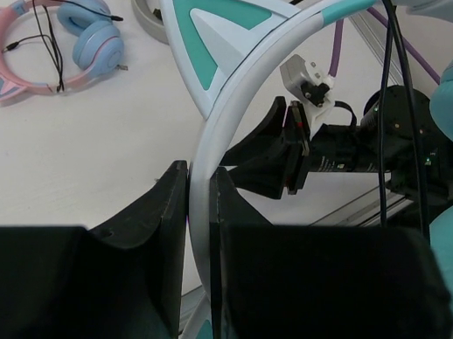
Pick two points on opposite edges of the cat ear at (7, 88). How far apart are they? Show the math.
Physical size ≈ 3.3 cm
Edge pixels: (1, 100), (11, 81)
Size in pixels = sqrt((11 - 1)^2 + (100 - 81)^2) = 21 px
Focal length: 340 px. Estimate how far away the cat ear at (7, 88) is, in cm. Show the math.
Distance from the camera = focal length * physical size / size in pixels = 340 * 3.3 / 21 = 53.4 cm
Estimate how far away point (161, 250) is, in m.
0.077
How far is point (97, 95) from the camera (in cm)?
57.4
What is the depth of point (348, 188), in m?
0.626
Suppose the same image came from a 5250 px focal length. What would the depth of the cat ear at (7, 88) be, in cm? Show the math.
Distance from the camera = focal length * physical size / size in pixels = 5250 * 3.3 / 21 = 825.0 cm
